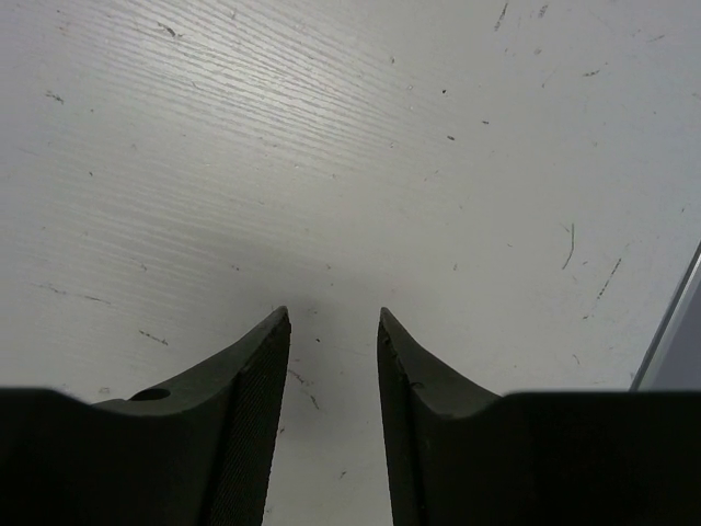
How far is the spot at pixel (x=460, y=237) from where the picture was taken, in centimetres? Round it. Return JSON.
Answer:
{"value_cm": 25}
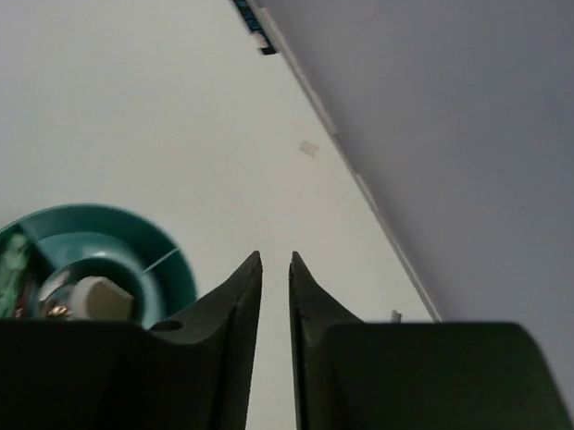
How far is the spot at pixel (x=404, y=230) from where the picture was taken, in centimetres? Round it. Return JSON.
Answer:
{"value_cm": 57}
